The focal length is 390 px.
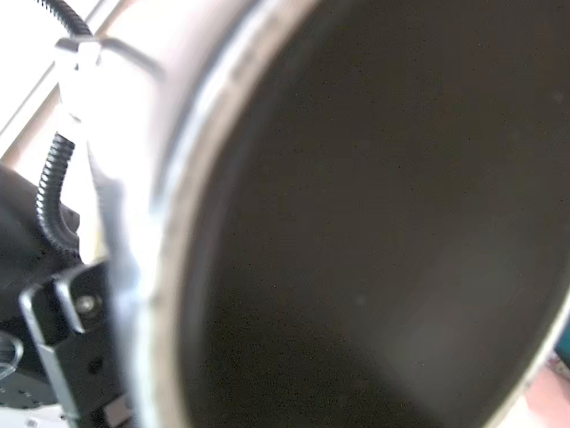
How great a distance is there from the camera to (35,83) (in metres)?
0.60

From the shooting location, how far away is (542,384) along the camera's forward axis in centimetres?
18.3

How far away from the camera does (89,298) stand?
5.98 inches

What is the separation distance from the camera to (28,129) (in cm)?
62.7

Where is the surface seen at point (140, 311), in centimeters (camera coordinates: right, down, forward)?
(-1.4, 0.9, 4.2)

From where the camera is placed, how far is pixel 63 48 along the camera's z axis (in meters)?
0.15

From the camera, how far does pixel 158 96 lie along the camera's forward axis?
0.04m

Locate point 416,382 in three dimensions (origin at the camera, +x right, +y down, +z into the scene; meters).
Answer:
(0.022, 0.026, 0.063)

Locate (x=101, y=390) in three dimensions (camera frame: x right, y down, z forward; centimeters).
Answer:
(-6.9, 6.2, 16.2)

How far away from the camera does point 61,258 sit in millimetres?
214

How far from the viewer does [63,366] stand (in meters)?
0.15

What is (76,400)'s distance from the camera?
0.16m

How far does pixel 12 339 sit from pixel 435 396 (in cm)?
24.4
